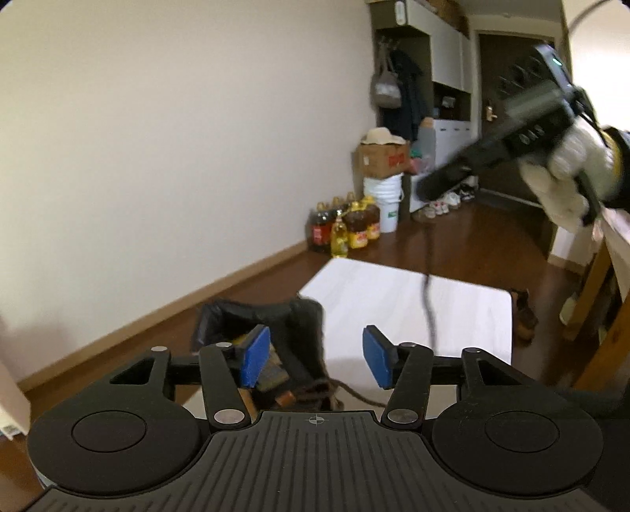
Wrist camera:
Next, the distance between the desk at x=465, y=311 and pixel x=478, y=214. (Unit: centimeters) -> 268.1 cm
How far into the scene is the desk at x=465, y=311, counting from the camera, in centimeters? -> 50.8 cm
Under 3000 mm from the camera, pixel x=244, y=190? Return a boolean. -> true
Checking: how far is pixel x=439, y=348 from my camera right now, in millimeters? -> 440 mm
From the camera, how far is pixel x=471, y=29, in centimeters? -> 230.2 cm
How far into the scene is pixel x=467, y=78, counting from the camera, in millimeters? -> 2601 mm
